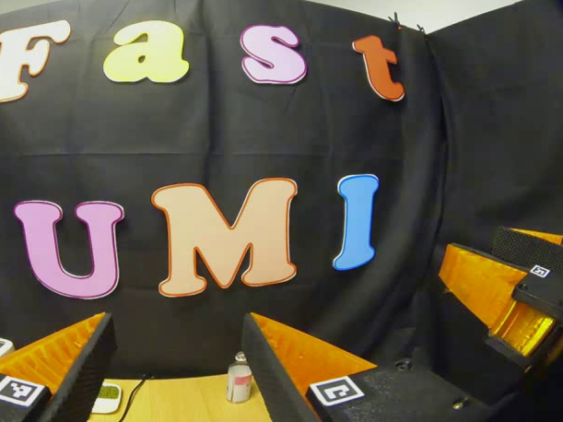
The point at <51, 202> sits 54.3 cm from the camera.
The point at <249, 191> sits 69.9 cm from the camera.
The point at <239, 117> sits 67.0 cm from the camera.
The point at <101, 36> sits 52.1 cm from the camera.
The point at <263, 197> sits 70.8 cm from the camera.
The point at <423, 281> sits 78.4 cm from the camera.
